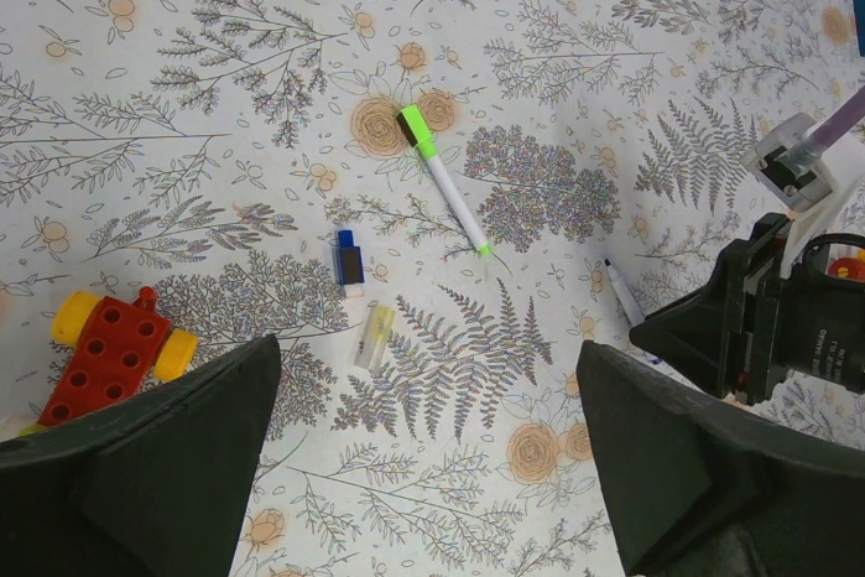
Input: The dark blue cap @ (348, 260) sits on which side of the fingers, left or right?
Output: Left
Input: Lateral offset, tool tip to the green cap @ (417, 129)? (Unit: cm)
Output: Left: 1.0 centimetres
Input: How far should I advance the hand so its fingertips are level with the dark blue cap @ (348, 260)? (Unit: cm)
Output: Approximately 13.3 centimetres
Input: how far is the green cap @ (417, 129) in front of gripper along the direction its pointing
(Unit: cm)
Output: Approximately 21.3 centimetres
